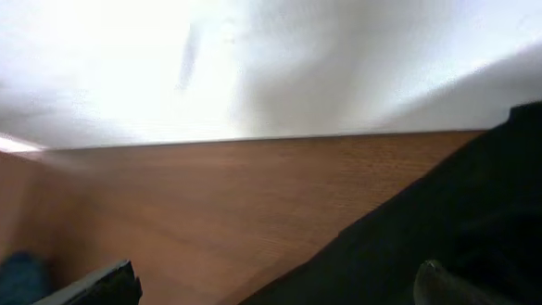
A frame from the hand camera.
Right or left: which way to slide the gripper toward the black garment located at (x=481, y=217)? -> From what I can see, right.
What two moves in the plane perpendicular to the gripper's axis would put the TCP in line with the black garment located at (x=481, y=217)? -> It's 110 mm right and 21 mm down.
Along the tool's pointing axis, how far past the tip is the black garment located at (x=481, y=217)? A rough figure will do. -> Around 64 mm to go.
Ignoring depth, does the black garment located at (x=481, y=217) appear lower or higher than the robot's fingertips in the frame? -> The black garment located at (x=481, y=217) is higher in the frame.
